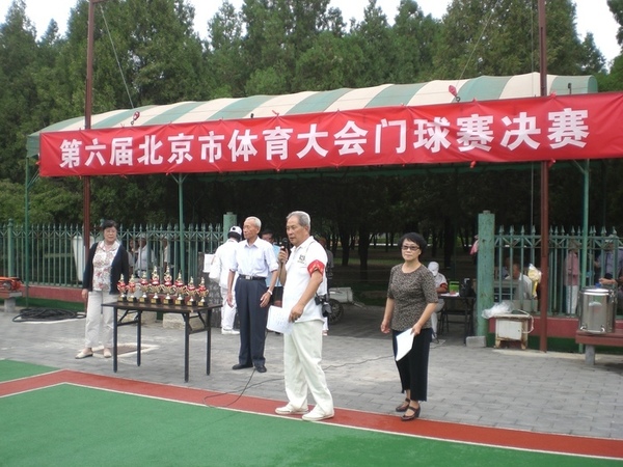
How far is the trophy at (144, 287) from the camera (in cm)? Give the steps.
Edge pixels: (145, 271), (143, 302)
Real span ≈ 33.9 cm
Apparent span = √((145 − 143)² + (302 − 271)²) = 31 px
Focal length ≈ 680 px
Distance = focal length × real span / apparent span = 680 × 33.9 / 31 = 743.6 cm
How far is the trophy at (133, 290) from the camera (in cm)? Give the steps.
Edge pixels: (133, 275), (133, 302)
Real span ≈ 30.2 cm
Apparent span = 302 − 275 = 27 px
Distance = focal length × real span / apparent span = 680 × 30.2 / 27 = 760.6 cm
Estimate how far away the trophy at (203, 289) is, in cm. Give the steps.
Edge pixels: (203, 276), (203, 306)
Real span ≈ 31.0 cm
Apparent span = 306 − 276 = 30 px
Distance = focal length × real span / apparent span = 680 × 31.0 / 30 = 702.7 cm
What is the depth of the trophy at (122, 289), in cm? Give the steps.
Edge pixels: (122, 275), (122, 301)
Real span ≈ 28.1 cm
Apparent span = 301 − 275 = 26 px
Distance = focal length × real span / apparent span = 680 × 28.1 / 26 = 734.9 cm
